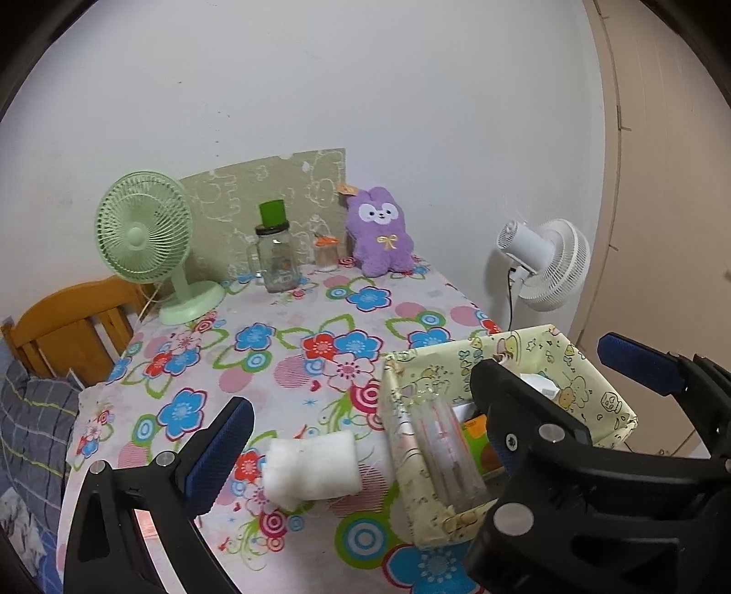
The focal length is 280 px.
Q: how far past the worktop at x=320, y=320 is pixel x=449, y=249, depth-wise
A: 581mm
B: 1051mm
C: 322mm
D: 1899mm
A: C
Q: Give the depth of pixel x=211, y=338 relative to the camera.
A: 446mm
B: 250mm
C: 798mm
A: A
Q: Depth check: which is nearer the camera, pixel x=214, y=159 or pixel x=267, y=473?
A: pixel x=267, y=473
B: pixel x=214, y=159
A: A
Q: Tell me how far into the scene pixel x=302, y=439 sits, measured from the camera.
A: 415mm
B: 261mm
A: B
Q: Please report the distance between the lens and pixel x=261, y=456.
A: 261mm
B: 156mm
C: 93mm
A: A
